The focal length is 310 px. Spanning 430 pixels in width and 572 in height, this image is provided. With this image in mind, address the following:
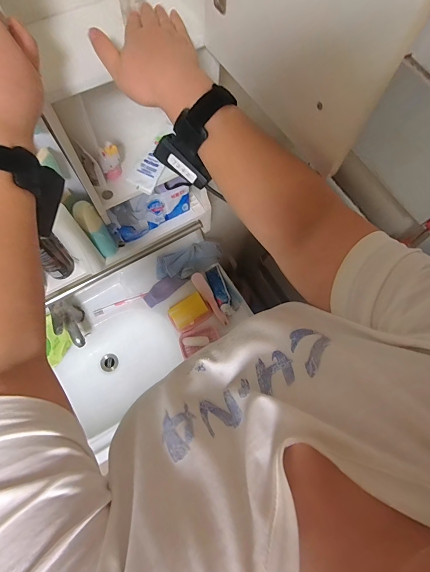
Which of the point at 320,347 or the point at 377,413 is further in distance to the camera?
the point at 320,347

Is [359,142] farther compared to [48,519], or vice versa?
[359,142]

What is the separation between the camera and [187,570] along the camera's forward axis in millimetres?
149

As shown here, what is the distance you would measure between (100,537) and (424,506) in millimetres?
167

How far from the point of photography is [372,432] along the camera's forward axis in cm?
17.4

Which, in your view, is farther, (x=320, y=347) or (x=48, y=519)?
(x=320, y=347)

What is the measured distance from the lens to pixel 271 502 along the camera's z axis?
173mm

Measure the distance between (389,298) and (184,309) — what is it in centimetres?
80.5

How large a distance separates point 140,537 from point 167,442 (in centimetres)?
6.2

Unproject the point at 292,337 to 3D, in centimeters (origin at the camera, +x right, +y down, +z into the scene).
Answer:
(6.4, 4.2, 25.6)

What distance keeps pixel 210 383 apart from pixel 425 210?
0.567m

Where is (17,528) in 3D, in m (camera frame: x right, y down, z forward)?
(-0.099, 0.121, 0.156)

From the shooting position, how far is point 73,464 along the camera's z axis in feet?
0.614

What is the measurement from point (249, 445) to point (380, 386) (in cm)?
8.8

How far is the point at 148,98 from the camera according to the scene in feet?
1.022

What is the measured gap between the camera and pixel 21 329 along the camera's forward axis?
22.4 centimetres

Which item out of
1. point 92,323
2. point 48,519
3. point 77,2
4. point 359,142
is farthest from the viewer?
point 92,323

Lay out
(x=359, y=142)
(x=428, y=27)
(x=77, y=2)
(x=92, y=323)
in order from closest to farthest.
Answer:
(x=77, y=2) < (x=428, y=27) < (x=359, y=142) < (x=92, y=323)

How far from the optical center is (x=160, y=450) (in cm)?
22.2

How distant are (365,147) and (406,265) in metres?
0.510

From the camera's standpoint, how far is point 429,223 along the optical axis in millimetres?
591

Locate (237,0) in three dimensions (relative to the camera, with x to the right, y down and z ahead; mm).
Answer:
(22, -279, 304)

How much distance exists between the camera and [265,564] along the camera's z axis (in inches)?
5.87
